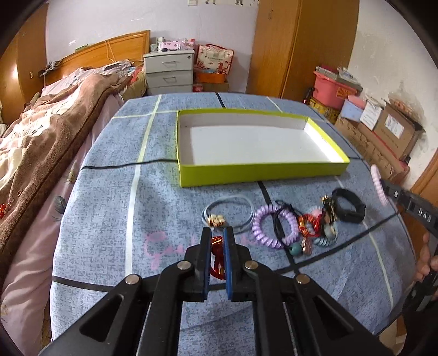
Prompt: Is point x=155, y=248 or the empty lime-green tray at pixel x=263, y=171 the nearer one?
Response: point x=155, y=248

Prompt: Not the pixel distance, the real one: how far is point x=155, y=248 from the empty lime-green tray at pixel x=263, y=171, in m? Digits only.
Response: 0.145

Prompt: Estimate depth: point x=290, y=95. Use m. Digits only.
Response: 0.992

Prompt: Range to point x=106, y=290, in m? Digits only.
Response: 0.106

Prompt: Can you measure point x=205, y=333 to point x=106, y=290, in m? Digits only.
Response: 0.093

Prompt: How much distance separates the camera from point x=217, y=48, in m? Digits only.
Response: 1.190

